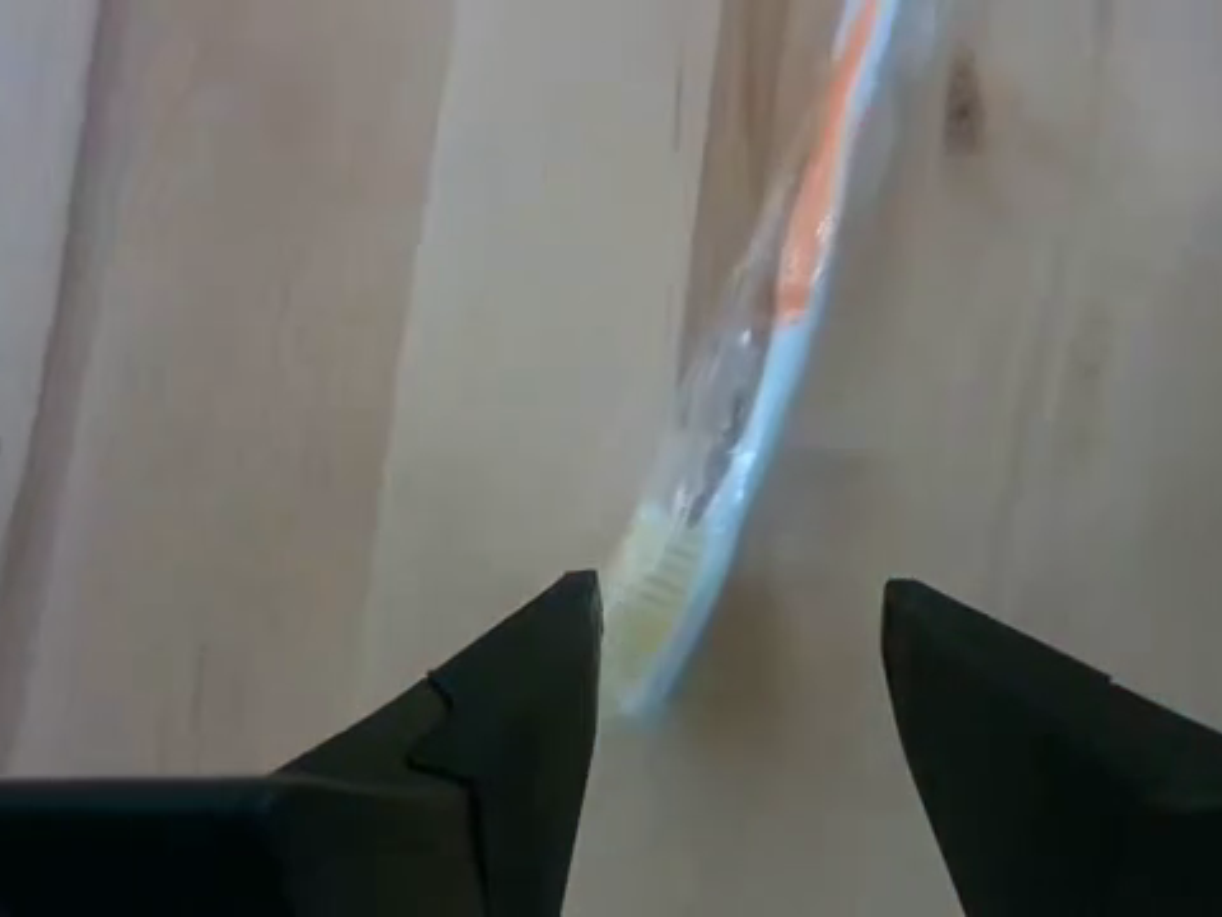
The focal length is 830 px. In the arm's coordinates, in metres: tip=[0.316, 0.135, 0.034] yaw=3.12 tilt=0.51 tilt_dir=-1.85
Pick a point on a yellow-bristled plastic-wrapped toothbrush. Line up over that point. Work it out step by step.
Yellow-bristled plastic-wrapped toothbrush: at (665, 574)
Where the gripper would land: (717, 608)
Offset right in the picture ≈ -0.007 m
Offset up in the picture ≈ 0.006 m
Picture right, in the arm's axes = (cos(yaw), sin(yaw)) = (cos(3.12), sin(3.12)) = (-1.000, 0.022)
Picture up, in the arm's axes = (-sin(yaw), cos(yaw)) = (-0.022, -1.000)
Move = offset right × picture right + offset up × picture up = -0.007 × (-1.000, 0.022) + 0.006 × (-0.022, -1.000) = (0.007, -0.006) m
New position = tip + move = (0.316, 0.135) + (0.007, -0.006) = (0.323, 0.129) m
Distance to move = √(0.007² + (-0.006)²) = 0.009 m
Lined up before moving (within 0.02 m)? 0.009 < 0.02, so yes
